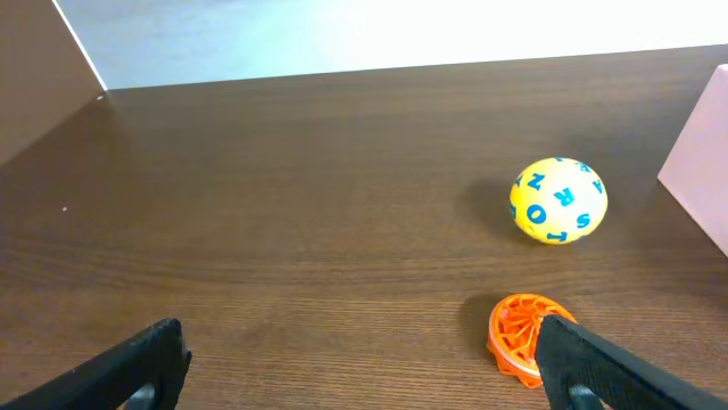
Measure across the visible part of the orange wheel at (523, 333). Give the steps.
True size ≈ 5.3 cm
Edge pixels: (502, 373), (544, 297)
Apparent size = sqrt((544 - 502)^2 + (373 - 297)^2) = 87 px
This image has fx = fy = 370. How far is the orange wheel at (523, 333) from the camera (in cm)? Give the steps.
Depth = focal length * true size / apparent size = 370 * 5.3 / 87 = 22.5 cm
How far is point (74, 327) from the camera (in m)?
0.282
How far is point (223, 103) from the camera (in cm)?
56.0
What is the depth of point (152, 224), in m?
0.363
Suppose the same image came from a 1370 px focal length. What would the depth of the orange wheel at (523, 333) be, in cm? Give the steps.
Depth = focal length * true size / apparent size = 1370 * 5.3 / 87 = 83.5 cm
